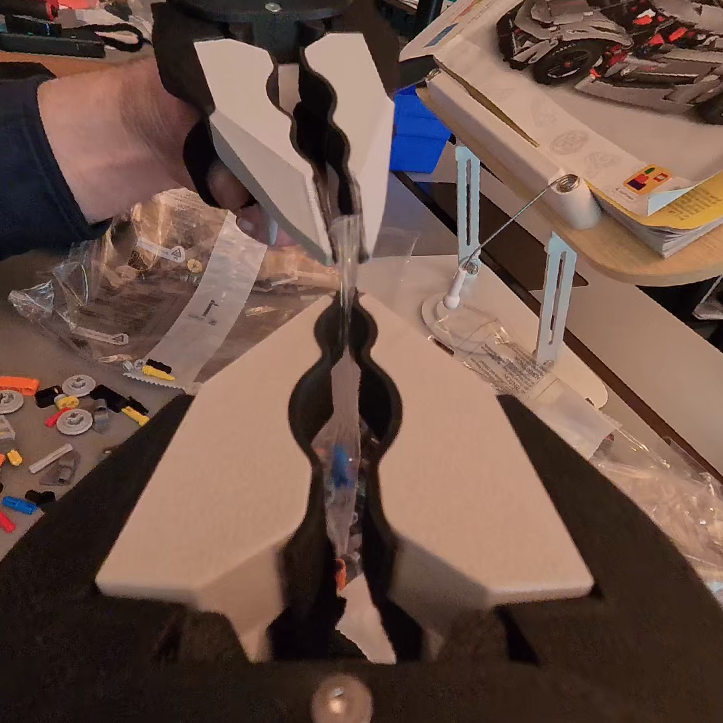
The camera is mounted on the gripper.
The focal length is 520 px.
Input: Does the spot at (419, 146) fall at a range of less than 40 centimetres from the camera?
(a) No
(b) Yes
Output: a
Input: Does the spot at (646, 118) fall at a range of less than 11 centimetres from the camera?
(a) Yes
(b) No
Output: b
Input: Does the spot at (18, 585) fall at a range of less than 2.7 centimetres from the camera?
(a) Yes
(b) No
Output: b
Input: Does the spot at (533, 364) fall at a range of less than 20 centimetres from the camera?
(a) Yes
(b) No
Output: b
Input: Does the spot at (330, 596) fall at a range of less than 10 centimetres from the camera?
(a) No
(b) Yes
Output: a
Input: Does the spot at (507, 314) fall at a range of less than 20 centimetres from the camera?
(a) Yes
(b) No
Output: b
